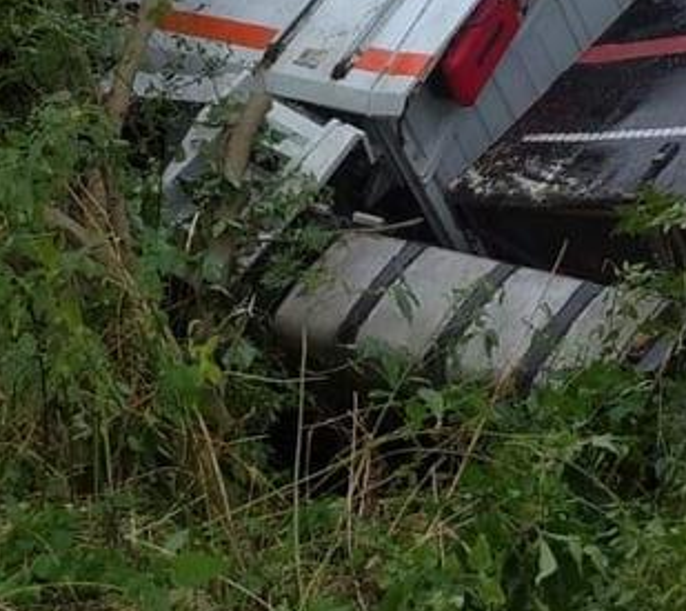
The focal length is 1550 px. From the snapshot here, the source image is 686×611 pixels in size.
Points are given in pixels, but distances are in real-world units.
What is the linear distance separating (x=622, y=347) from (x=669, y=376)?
7.2 inches

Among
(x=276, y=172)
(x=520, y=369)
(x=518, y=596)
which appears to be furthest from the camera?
(x=276, y=172)

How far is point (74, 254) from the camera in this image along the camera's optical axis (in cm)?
320

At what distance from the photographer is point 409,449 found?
3.46 m

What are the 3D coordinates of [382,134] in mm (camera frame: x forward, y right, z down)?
(4818, 123, -531)

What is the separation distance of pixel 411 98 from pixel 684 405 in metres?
1.83

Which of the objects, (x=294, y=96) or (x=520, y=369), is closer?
(x=520, y=369)

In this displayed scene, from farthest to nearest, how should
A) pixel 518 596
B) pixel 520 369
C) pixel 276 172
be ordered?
pixel 276 172 > pixel 520 369 > pixel 518 596

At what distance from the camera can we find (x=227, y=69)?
5.09 m

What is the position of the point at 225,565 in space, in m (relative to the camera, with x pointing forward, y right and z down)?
(2.86, -0.21, 0.46)

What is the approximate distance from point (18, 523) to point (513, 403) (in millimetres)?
1198

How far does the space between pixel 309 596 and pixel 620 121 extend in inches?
81.3

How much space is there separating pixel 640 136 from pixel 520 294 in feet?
2.15

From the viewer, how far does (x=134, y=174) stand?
13.8 ft

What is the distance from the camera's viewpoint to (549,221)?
4456 mm

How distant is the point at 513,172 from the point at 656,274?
3.43 feet

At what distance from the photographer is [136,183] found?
13.5 ft

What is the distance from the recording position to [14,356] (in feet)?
10.3

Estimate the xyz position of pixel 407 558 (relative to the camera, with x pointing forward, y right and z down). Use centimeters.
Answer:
(293, 12, 47)

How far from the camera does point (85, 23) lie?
4.66 m

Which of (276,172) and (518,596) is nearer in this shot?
(518,596)

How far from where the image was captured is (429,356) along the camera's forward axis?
403 cm
